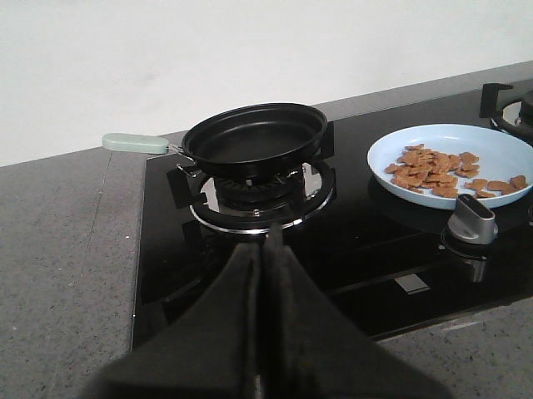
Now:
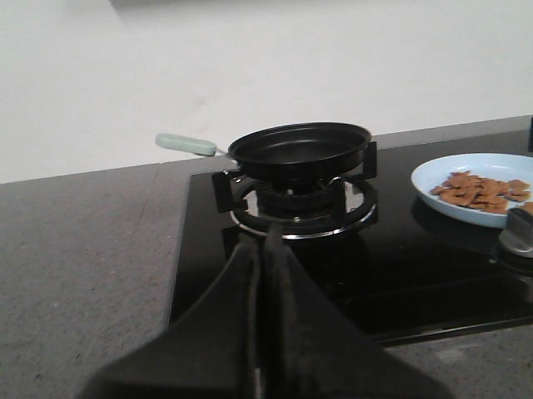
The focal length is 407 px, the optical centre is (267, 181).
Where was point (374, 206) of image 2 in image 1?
[331, 190]
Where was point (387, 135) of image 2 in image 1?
[344, 101]
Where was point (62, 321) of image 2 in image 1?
[24, 346]
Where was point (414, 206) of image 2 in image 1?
[370, 186]
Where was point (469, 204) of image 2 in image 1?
[421, 183]
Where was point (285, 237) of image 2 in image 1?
[245, 232]
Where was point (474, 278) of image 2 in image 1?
[425, 267]
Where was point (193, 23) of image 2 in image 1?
out of view
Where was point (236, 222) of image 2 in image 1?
[196, 217]
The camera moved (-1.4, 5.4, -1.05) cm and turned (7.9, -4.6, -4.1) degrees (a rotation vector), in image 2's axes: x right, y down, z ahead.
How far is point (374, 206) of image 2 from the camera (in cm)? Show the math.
Match in image 1: (331, 190)
Lens distortion: small
With the camera's turn undone = (331, 190) rotated by (-7.9, 4.6, 4.1) degrees = (363, 253)
Disparity in y = 253 - 206 = 47 px
Pixels from centre = 253 - 181 = 72 px
Depth = (focal length * move down - pixels from centre * move ahead) / disparity = (407 * 5.4 - 72 * (-1.05)) / 47 = (2197.8 - (-75.6)) / 47 = 2273.4 / 47 = 48.4 cm
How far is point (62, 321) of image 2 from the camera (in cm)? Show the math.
Match in image 1: (24, 346)
Lens distortion: small
With the camera's turn undone = (24, 346) rotated by (-7.9, 4.6, 4.1) degrees = (39, 388)
Disparity in y = 388 - 321 = 67 px
Pixels from centre = 388 - 181 = 207 px
Depth = (focal length * move down - pixels from centre * move ahead) / disparity = (407 * 5.4 - 207 * (-1.05)) / 67 = (2197.8 - (-217.35)) / 67 = 2415.15 / 67 = 36.0 cm
